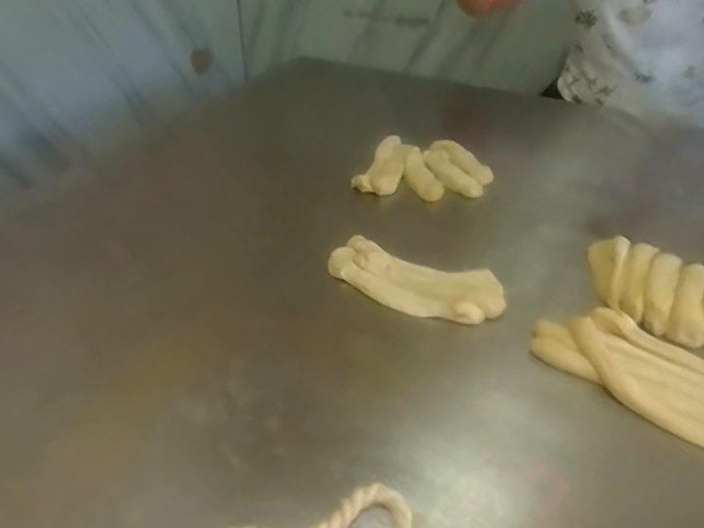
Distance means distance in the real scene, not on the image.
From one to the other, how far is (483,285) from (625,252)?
0.594ft

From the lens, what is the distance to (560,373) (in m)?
0.553

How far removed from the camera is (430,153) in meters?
0.875

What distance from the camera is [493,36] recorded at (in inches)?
61.22

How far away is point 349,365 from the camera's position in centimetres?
55.7

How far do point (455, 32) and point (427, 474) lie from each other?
4.486 ft

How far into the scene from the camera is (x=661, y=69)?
109.8 centimetres

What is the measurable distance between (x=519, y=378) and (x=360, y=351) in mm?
159

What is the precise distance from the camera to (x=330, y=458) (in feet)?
1.574

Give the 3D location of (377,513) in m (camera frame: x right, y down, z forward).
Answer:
(0.019, 0.194, 0.421)

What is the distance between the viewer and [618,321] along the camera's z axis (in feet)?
1.909

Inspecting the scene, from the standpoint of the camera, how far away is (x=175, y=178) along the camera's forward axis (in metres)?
0.793

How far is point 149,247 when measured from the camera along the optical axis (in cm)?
84.1

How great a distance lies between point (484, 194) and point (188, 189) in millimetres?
456

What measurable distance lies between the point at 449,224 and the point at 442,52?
3.072 feet

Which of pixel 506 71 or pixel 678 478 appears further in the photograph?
pixel 506 71

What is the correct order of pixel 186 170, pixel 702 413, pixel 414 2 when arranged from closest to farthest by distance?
1. pixel 702 413
2. pixel 186 170
3. pixel 414 2

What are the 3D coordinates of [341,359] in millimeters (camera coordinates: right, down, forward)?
(-12, 100, 562)

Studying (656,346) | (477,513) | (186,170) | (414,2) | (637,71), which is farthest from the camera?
(414,2)

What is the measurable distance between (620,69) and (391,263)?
31.09 inches

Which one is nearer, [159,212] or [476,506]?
[476,506]

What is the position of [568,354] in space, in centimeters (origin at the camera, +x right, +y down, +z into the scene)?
(21.6, 9.1, 55.9)

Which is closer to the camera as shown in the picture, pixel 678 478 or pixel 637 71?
pixel 678 478
